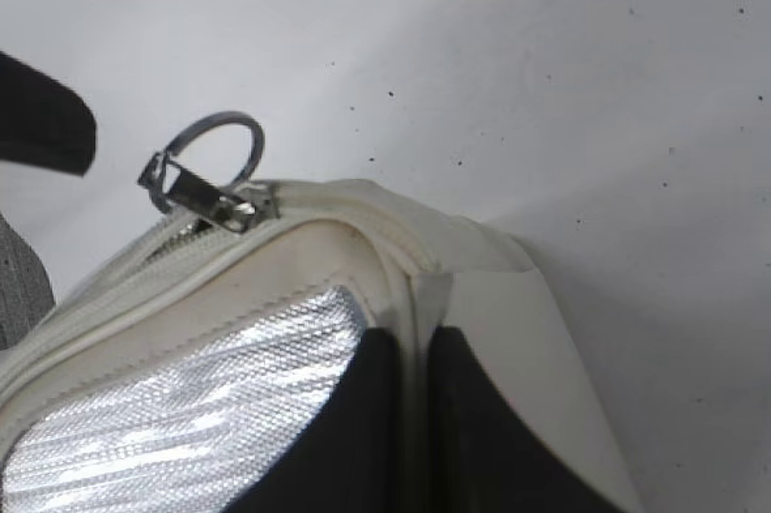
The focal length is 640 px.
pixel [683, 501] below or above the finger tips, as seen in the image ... below
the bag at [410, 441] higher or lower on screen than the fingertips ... lower
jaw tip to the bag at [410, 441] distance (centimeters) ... 2.0
